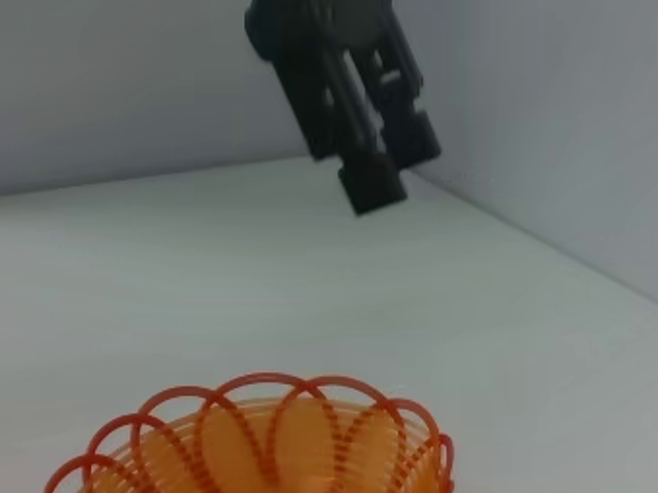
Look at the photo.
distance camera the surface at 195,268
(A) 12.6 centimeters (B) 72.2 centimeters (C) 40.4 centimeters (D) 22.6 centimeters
B
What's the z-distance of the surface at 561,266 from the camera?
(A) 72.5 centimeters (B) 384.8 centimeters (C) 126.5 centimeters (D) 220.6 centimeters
A
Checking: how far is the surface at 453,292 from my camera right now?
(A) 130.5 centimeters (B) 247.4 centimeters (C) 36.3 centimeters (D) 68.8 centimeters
D
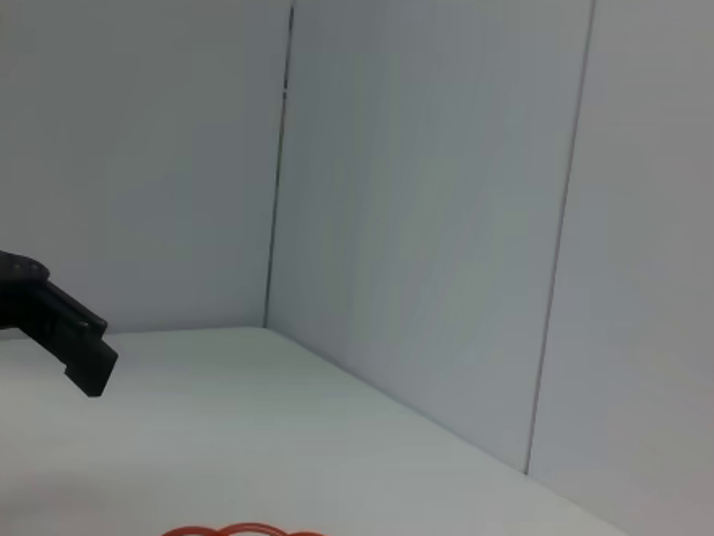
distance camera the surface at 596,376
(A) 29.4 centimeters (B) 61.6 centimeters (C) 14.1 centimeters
B
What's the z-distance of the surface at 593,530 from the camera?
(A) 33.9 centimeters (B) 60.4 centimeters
B
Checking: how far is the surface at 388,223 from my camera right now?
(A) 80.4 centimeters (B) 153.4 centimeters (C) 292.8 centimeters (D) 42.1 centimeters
A
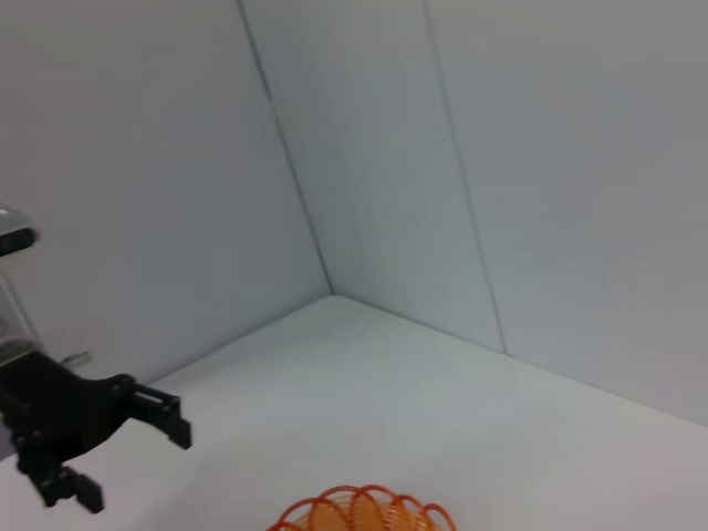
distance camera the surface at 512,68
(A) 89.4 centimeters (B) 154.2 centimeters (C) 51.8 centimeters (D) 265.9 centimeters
C
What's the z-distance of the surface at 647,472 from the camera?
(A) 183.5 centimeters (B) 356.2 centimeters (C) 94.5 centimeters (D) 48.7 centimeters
D
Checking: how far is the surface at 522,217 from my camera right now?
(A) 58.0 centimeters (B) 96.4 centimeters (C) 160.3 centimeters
A
